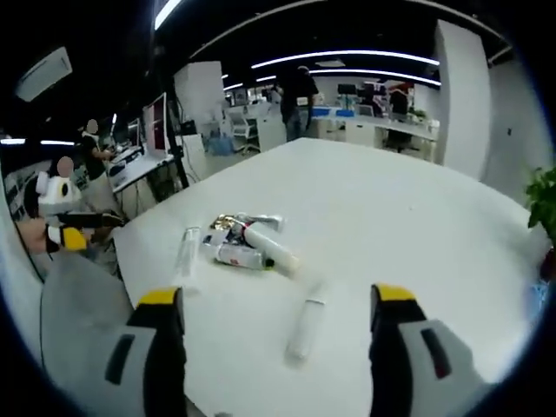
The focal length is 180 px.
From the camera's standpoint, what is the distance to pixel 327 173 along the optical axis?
2.028 ft

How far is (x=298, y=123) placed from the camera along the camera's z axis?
2.214m

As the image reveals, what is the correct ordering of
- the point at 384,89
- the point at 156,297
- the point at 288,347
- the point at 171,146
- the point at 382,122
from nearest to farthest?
the point at 156,297 → the point at 288,347 → the point at 171,146 → the point at 382,122 → the point at 384,89

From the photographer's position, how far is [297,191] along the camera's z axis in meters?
0.526

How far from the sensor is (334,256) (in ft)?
1.017

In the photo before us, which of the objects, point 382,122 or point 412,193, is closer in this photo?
point 412,193

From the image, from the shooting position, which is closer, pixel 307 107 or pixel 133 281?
pixel 133 281

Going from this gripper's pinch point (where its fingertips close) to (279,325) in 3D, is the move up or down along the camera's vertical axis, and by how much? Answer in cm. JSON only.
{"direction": "down", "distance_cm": 10.6}

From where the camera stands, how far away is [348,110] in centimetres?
242.7

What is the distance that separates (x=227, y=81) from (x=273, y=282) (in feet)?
18.813

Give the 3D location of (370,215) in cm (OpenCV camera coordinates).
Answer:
(22.4, 1.9, 39.4)

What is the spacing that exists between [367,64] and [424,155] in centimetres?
369.0

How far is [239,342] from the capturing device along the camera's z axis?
0.194 meters

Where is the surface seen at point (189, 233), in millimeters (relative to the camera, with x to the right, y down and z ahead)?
(-187, 54, 361)

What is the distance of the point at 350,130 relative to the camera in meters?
1.995

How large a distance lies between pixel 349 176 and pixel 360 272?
1.300 ft

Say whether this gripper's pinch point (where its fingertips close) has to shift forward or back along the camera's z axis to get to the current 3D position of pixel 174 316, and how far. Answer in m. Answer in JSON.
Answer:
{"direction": "back", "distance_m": 0.059}

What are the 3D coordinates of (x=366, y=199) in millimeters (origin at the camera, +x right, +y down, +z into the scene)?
(246, -24, 457)

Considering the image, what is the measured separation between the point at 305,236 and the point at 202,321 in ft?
0.820

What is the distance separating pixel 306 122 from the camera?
2.194 m

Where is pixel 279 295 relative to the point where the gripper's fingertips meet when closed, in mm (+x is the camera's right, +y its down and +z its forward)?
(-7, 79, 129)

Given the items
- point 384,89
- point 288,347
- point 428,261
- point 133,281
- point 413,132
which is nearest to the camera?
point 288,347

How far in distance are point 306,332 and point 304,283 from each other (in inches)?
3.79

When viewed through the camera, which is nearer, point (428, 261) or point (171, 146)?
point (428, 261)

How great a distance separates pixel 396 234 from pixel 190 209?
544 millimetres

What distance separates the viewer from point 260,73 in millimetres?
4352

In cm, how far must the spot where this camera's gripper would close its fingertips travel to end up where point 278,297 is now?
15.1
